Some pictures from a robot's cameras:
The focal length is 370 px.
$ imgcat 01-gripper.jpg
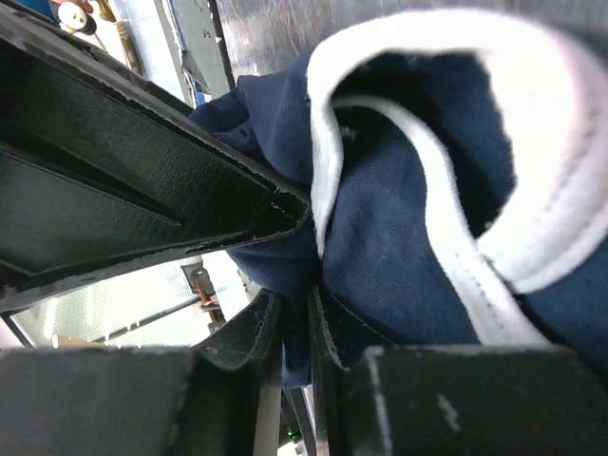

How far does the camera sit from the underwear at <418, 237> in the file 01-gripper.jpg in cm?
about 7.4cm
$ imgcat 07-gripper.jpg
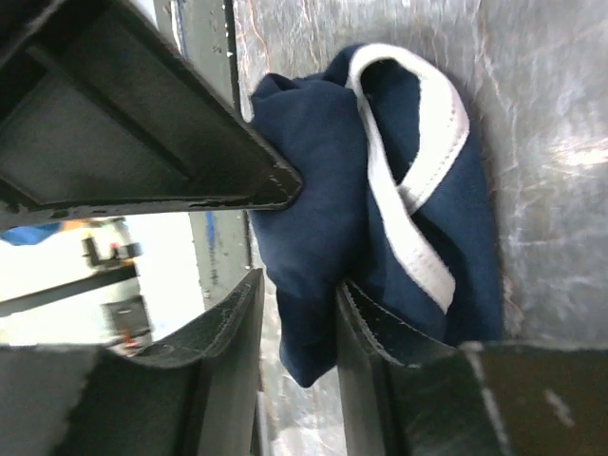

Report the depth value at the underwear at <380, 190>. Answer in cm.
about 10.9cm
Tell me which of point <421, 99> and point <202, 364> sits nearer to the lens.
point <202, 364>
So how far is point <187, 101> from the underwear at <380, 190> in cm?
about 6.1cm
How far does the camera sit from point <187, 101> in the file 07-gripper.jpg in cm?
about 10.7cm
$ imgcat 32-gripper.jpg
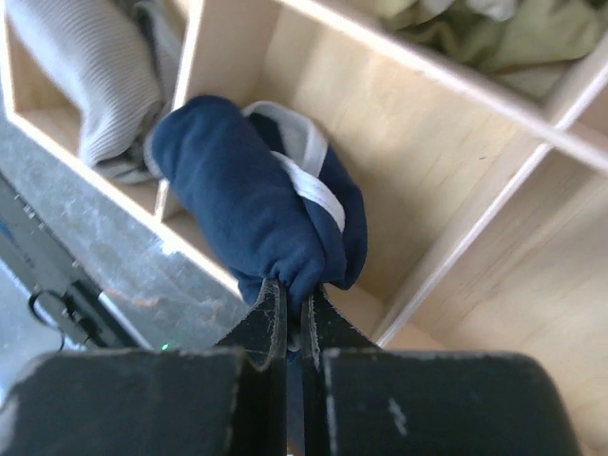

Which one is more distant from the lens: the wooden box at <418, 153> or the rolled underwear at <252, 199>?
the wooden box
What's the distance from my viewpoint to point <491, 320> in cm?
about 16.1cm
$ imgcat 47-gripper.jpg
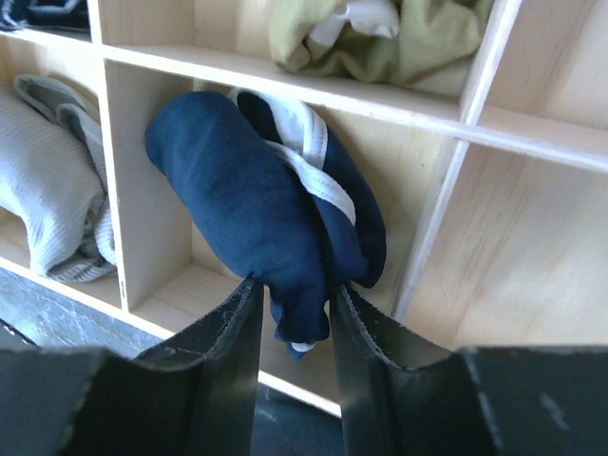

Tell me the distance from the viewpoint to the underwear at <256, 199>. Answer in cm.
about 12.5cm
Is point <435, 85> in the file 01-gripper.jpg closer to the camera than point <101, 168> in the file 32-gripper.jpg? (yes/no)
yes
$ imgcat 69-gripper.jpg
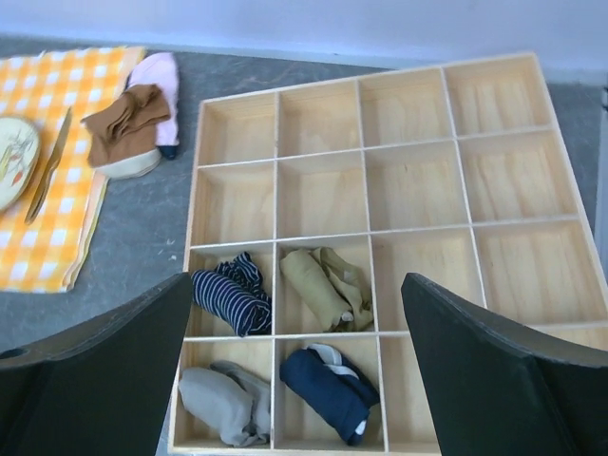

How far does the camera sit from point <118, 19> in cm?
about 64.7cm
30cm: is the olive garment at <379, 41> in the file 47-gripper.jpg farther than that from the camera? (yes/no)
no
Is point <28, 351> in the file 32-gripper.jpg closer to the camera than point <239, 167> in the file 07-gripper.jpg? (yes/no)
no
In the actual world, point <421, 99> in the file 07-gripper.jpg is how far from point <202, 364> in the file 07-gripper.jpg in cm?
about 8.0cm
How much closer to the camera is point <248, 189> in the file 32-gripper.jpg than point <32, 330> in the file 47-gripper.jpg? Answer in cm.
17.7cm
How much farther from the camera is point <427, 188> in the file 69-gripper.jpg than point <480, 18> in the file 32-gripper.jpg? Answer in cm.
35.3cm
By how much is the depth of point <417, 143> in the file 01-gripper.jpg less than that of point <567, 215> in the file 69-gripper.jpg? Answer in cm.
32.7cm
